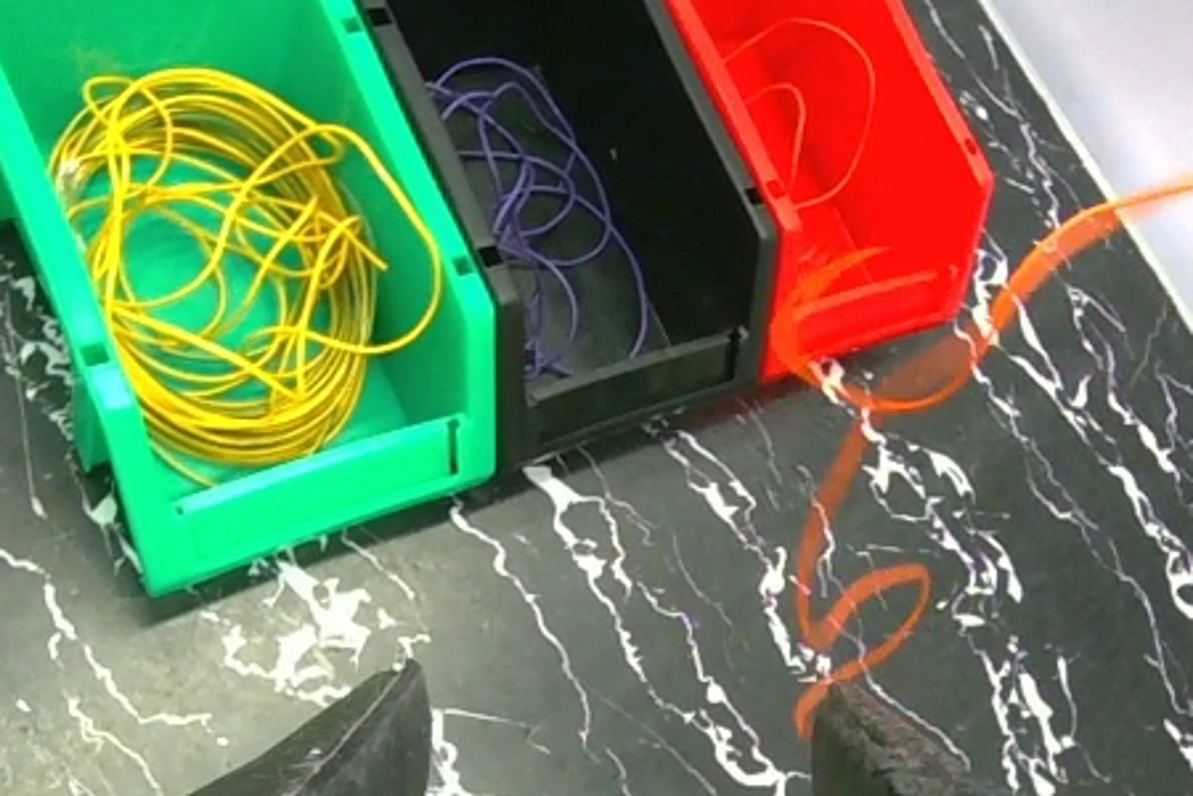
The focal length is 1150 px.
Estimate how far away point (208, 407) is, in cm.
38.4
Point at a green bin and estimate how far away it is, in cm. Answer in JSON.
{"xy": [59, 17], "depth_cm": 33.7}
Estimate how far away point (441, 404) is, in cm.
39.1
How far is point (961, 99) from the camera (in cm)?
60.8
